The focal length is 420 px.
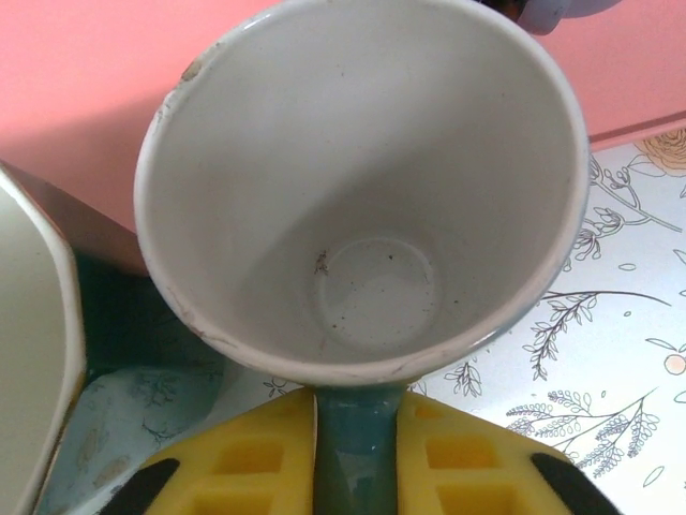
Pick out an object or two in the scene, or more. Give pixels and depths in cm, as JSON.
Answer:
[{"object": "teal handle", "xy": [357, 429], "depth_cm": 7.8}, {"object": "mug", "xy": [364, 214], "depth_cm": 14.8}, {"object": "pink tray", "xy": [87, 87], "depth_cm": 19.7}]

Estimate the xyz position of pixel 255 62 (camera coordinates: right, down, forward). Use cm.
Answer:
(-2.0, -4.4, 9.3)

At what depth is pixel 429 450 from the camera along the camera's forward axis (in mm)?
69

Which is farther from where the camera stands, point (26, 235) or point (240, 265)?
point (240, 265)

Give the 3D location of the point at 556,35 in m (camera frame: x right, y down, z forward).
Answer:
(0.099, -0.104, 0.194)

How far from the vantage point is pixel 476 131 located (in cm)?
10.1

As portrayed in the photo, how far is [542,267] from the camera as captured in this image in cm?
6.5

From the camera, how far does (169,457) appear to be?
64mm

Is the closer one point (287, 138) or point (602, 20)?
point (287, 138)

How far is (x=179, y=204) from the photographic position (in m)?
0.088

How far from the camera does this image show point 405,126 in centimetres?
11.5

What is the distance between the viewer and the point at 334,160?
12.6 cm

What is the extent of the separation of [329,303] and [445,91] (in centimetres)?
8.3

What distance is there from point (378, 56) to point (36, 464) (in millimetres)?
101

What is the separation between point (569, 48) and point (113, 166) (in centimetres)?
21.8

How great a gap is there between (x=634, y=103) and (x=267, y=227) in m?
0.176

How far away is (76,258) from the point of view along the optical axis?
0.068 meters

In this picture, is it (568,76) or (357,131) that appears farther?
(568,76)
